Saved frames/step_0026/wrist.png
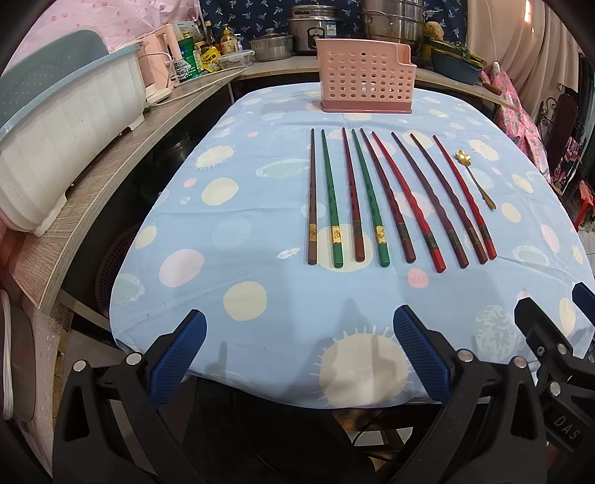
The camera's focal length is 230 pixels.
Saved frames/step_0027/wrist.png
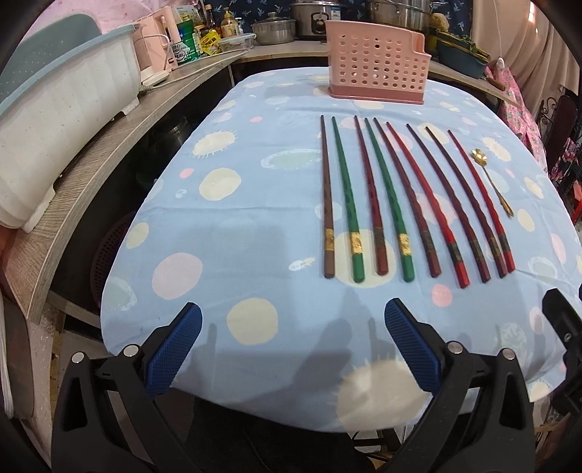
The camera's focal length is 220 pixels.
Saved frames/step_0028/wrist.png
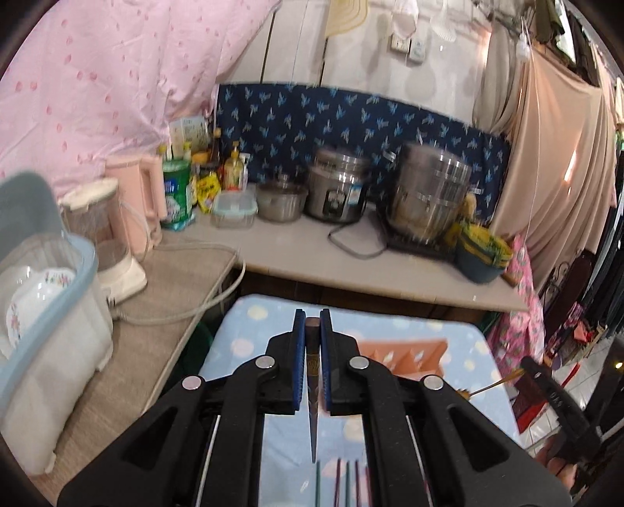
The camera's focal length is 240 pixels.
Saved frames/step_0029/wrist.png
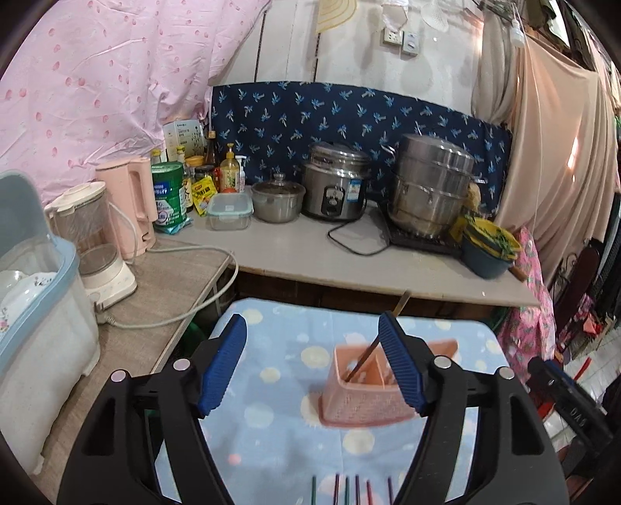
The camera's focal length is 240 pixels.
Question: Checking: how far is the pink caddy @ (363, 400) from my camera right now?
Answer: 24.5 centimetres

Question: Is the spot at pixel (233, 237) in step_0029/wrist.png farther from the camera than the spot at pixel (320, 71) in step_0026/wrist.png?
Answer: Yes

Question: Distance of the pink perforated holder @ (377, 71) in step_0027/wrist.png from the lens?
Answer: 28.0 centimetres

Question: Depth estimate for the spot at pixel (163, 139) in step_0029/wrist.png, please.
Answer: 74.2 centimetres

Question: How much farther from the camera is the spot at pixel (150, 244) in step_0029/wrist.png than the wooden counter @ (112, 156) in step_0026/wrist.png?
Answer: 26.7 centimetres

